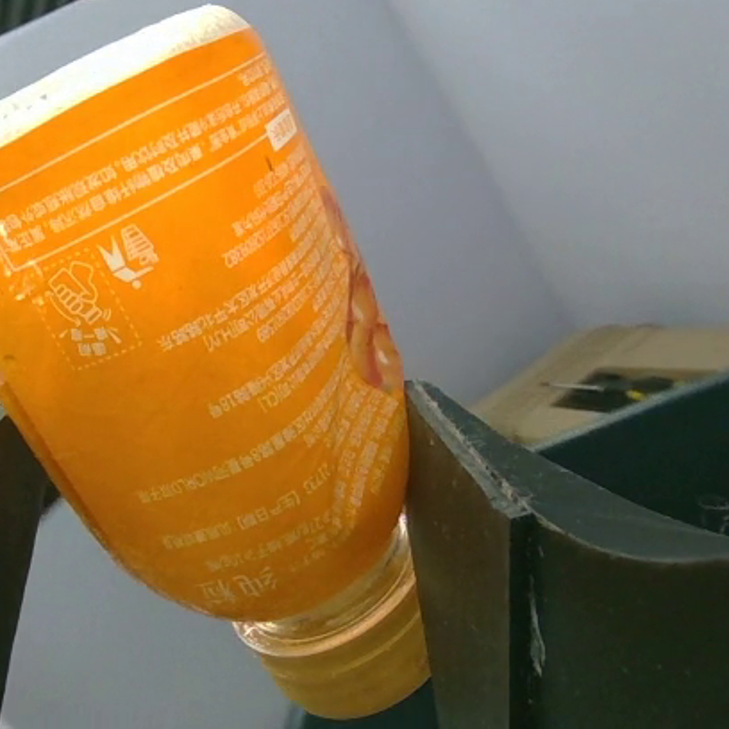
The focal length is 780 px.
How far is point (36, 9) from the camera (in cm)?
362.6
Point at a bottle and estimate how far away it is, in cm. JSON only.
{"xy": [122, 224], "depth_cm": 10.1}
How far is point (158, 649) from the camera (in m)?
0.893
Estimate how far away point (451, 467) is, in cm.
10.5
